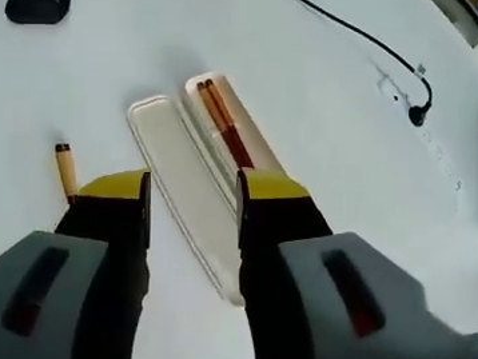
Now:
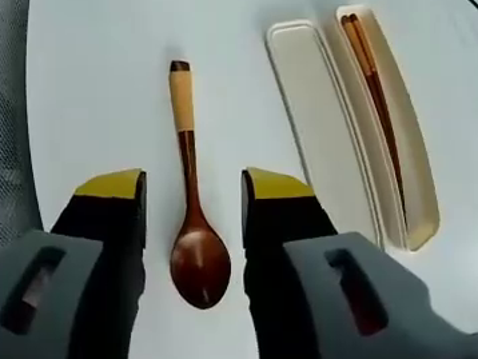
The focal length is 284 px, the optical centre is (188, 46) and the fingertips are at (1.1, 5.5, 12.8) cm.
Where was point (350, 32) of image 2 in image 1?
[205, 97]
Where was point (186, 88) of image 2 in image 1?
[69, 164]
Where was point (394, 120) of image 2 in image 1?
[259, 166]
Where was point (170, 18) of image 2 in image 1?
[52, 108]
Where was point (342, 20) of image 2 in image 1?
[197, 87]
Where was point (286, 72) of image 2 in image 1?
[147, 141]
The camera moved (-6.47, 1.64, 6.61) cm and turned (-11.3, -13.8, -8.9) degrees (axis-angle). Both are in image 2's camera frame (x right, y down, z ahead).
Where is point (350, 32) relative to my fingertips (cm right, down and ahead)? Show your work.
Same point in image 1: (205, 97)
Lens distortion: too large to triangulate
Estimated depth ≈ 23.8 cm
Right of the camera ≈ 15.3 cm
Down from the camera ≈ -1.3 cm
Offset = (right, down, depth) − fingertips = (15.3, -1.3, 23.8) − (1.1, 5.5, 12.8) = (14.2, -6.8, 11.0) cm
Would closing now pinch that exact spot? no
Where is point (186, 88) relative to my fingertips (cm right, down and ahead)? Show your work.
Same point in image 1: (69, 164)
Lens distortion: too large to triangulate
Estimated depth ≈ 21.0 cm
Right of the camera = (x − centre x) × depth / focal length = (186 − 188) × 21.0 / 284 = -0.1 cm
Down from the camera = (y − centre y) × depth / focal length = (88 − 46) × 21.0 / 284 = 3.1 cm
Offset = (right, down, depth) − fingertips = (-0.1, 3.1, 21.0) − (1.1, 5.5, 12.8) = (-1.2, -2.4, 8.2) cm
Would closing now pinch that exact spot? no
